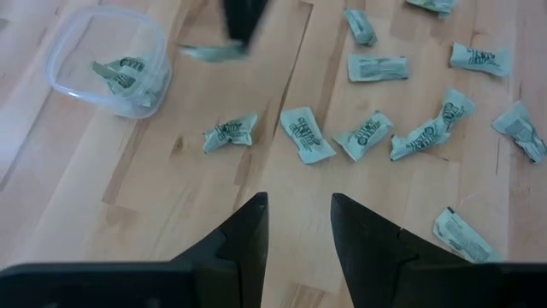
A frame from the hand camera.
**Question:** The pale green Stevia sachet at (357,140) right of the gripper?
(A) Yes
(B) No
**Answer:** A

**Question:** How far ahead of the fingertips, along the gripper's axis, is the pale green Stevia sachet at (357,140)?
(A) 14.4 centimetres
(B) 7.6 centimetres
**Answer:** A

